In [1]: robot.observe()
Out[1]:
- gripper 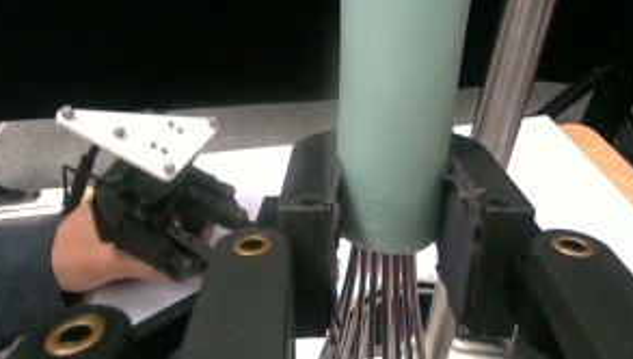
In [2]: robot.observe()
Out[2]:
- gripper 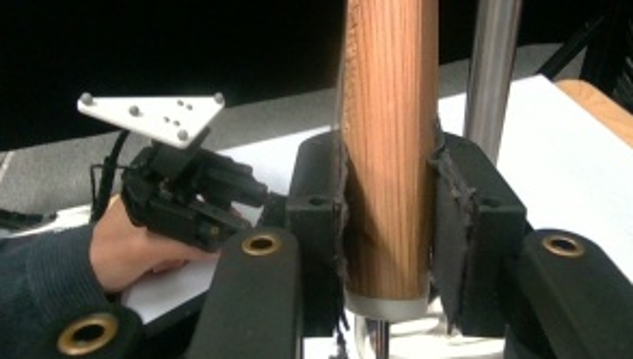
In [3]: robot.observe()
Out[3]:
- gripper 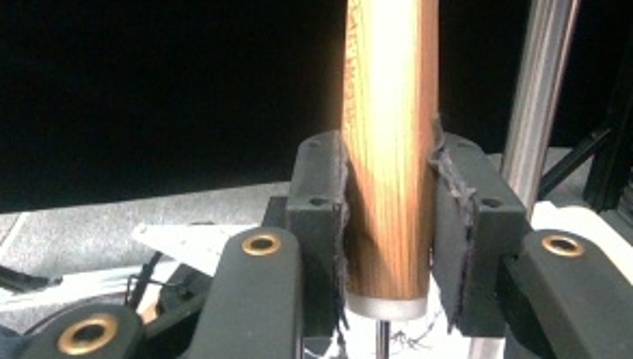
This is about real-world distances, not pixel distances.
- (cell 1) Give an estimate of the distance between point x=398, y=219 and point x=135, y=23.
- Best guess: 1226 mm.
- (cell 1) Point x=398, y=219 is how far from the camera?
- I'd say 94 mm.
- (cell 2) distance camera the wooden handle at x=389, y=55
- Somewhere near 95 mm.
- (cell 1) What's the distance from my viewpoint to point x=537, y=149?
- Maybe 503 mm.
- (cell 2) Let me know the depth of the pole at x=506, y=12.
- That's 175 mm.
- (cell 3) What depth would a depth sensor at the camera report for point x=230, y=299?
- 63 mm, roughly.
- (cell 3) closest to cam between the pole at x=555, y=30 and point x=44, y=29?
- The pole at x=555, y=30 is nearer.
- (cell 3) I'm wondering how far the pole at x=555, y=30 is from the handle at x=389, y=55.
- Approximately 112 mm.
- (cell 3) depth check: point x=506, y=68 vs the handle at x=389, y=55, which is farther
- Farther: point x=506, y=68
